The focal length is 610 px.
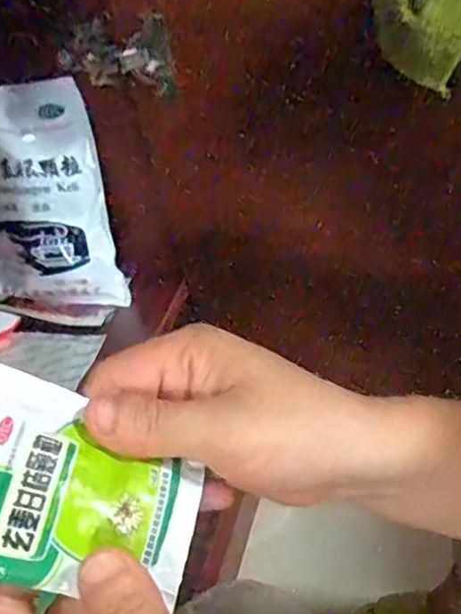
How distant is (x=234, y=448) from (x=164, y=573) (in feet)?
0.164

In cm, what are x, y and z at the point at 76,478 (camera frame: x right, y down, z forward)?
(-5.0, 5.9, 20.5)

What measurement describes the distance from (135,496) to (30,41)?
539 mm

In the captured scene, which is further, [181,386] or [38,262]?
[38,262]

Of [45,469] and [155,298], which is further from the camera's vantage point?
[155,298]

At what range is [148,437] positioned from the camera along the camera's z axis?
21.4cm

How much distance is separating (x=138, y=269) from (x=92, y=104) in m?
0.159

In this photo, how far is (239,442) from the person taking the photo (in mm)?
212

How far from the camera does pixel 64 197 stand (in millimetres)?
697

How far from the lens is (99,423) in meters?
0.212

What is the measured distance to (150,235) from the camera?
0.717 metres

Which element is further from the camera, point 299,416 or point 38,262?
point 38,262

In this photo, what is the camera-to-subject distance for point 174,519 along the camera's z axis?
21.5 cm

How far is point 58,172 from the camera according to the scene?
694mm

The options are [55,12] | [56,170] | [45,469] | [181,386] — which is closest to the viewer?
[45,469]

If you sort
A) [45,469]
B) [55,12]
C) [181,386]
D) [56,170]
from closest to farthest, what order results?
[45,469]
[181,386]
[55,12]
[56,170]

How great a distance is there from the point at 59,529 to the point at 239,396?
7.4 cm

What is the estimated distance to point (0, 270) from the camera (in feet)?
2.456

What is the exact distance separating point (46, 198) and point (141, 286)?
12.1cm

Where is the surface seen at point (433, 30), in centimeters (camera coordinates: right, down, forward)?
(15.5, -19.5, 49.8)

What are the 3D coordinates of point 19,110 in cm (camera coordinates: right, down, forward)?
(-19.2, -16.9, 69.5)

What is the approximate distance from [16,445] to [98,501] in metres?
0.030

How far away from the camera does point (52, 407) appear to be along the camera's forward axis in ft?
0.714
